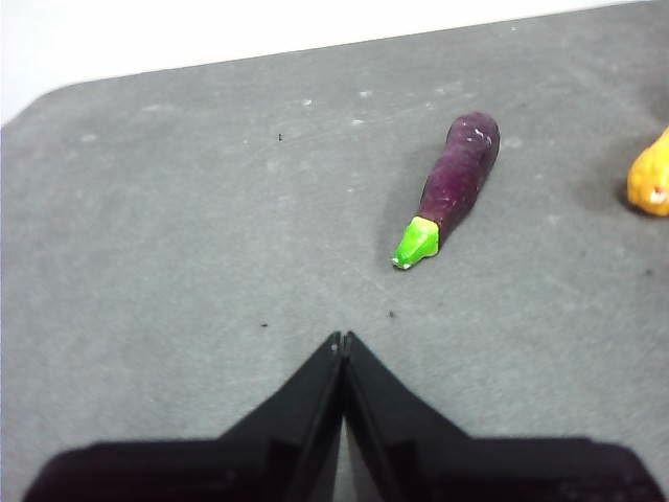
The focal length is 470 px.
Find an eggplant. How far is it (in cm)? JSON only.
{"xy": [452, 184], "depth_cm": 31.3}
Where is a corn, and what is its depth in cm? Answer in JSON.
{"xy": [650, 179], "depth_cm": 29.5}
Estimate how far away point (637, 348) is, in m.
0.23
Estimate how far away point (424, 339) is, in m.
0.25
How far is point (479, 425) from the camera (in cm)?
21.2
